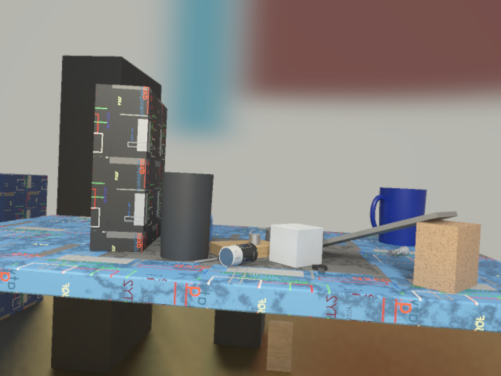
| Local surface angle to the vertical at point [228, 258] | 0 degrees |
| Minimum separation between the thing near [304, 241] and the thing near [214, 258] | 7.0 cm |
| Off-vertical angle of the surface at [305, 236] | 0 degrees |
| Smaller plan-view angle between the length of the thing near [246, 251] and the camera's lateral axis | 52 degrees |
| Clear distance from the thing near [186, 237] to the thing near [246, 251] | 3.7 cm |
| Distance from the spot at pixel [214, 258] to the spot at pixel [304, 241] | 12.3 cm |
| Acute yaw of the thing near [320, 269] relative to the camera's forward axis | 5 degrees |
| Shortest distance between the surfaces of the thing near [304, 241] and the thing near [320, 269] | 0.5 cm |
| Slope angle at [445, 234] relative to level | 90 degrees |
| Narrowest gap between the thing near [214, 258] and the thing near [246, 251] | 2.1 cm |
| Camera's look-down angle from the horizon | 1 degree |
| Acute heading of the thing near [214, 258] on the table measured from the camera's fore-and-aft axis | 44 degrees |
